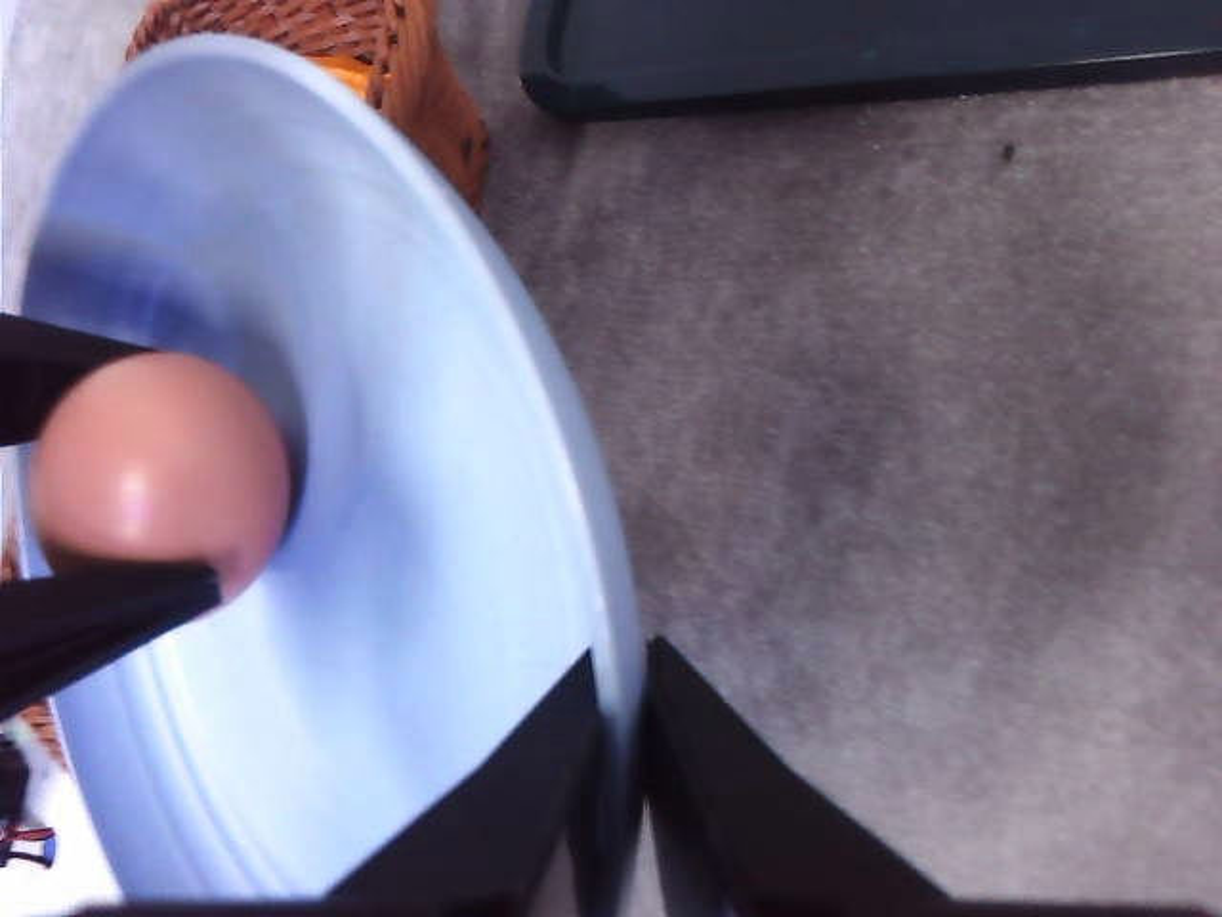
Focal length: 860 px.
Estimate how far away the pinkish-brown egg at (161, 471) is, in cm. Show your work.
Actual span ≈ 3.9 cm
Edge pixels: (146, 561), (183, 354)
Span in pixels = sqrt((183 - 146)^2 + (561 - 354)^2) = 210 px
Depth = focal length * actual span / span in pixels = 860 * 3.9 / 210 = 16.0 cm
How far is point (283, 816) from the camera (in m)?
0.180
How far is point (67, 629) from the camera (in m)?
0.135
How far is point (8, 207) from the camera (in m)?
0.620
